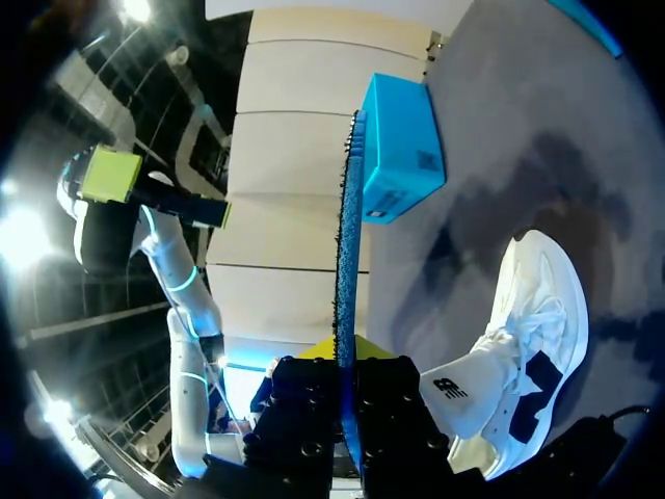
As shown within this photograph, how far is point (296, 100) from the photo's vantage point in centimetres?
158.0

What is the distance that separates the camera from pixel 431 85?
38.4cm

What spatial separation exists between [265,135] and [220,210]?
1958 mm

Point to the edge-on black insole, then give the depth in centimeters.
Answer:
[348, 261], 8.2 centimeters

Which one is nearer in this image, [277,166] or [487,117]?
[487,117]

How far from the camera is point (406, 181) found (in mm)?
400

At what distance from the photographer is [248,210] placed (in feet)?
5.726

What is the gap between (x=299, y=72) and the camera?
139.5 centimetres

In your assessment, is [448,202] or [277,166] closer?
[448,202]

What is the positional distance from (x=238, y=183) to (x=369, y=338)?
1761mm

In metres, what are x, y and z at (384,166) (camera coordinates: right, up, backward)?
(0.067, 0.157, -0.360)

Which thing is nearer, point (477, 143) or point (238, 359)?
point (477, 143)

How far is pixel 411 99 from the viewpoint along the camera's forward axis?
0.396m

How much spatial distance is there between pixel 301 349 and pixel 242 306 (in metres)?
0.676

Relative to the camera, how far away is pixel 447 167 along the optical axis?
1.218 ft

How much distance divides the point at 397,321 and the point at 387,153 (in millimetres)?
449

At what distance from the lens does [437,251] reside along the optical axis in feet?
1.361

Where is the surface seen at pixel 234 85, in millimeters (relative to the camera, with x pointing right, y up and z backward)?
(-2736, 4132, -3572)
